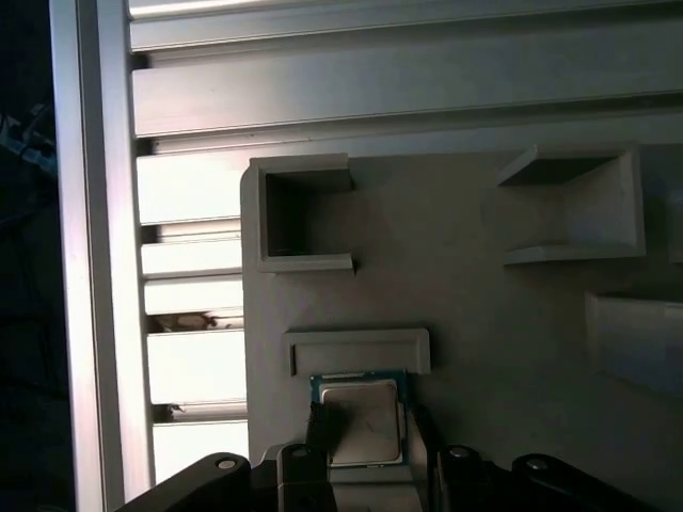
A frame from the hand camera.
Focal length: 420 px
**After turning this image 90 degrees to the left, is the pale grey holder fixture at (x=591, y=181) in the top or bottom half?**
top

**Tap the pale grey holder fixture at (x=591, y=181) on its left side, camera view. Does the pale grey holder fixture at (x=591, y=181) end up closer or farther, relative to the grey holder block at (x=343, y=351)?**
farther

